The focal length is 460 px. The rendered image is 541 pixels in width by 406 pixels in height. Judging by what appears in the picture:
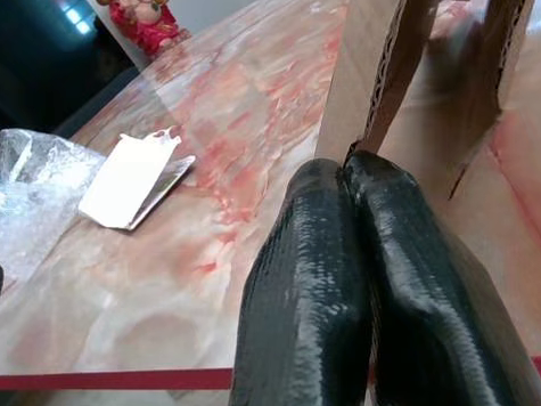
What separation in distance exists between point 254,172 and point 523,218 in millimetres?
200

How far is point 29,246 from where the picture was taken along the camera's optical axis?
0.437 meters

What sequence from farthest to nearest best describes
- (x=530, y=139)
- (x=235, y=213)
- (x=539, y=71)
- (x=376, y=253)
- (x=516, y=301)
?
(x=235, y=213)
(x=539, y=71)
(x=530, y=139)
(x=516, y=301)
(x=376, y=253)

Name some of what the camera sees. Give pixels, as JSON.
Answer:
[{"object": "cardboard", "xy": [414, 68]}]

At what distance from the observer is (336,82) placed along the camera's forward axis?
0.349ft

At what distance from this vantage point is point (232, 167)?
37.1 centimetres

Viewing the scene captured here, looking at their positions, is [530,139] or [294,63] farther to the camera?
[294,63]

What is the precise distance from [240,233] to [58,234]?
237 millimetres

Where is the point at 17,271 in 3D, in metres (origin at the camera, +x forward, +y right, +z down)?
(0.430, -0.227, 0.062)

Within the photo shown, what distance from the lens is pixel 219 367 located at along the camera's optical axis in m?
0.205

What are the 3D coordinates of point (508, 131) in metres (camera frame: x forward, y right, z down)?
(0.224, 0.118, -0.035)

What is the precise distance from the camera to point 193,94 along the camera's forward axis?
0.679 meters

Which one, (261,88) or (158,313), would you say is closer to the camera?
(158,313)

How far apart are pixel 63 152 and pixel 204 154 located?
0.159 metres

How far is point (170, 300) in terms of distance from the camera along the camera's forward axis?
26.9 cm

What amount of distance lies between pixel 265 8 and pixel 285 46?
404 millimetres

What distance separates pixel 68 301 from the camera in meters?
0.344

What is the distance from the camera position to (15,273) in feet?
1.405
